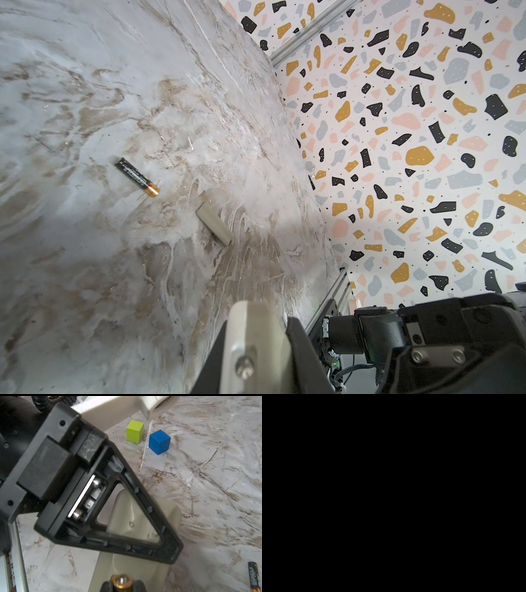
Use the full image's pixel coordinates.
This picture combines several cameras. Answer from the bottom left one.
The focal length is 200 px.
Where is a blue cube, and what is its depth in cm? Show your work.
Pixel: (159, 442)
Edge pixels: (150, 434), (168, 450)
Size in pixels = √((168 − 150)² + (450 − 434)²) = 24 px
Actual size ≈ 4.6 cm
Distance = focal length × actual size ÷ size in pixels = 200 × 4.6 ÷ 24 = 38.3 cm
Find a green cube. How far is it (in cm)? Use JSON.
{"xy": [135, 432], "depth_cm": 41.4}
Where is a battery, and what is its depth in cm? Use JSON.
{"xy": [121, 581], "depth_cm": 9.0}
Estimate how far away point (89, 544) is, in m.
0.12
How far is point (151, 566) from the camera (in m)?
0.13
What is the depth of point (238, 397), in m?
0.55
